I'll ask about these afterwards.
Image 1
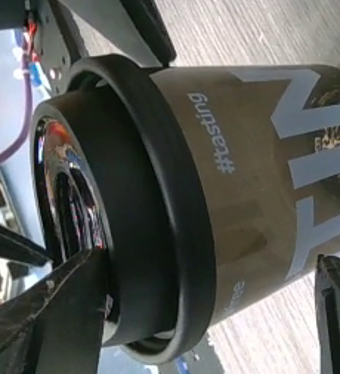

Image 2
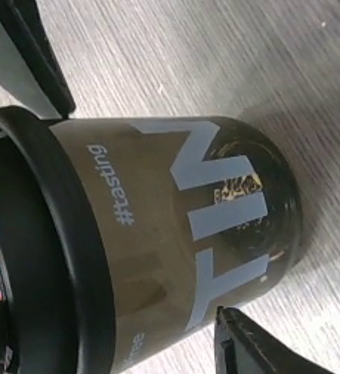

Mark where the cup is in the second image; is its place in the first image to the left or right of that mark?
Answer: right
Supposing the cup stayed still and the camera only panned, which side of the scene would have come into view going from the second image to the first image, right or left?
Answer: left
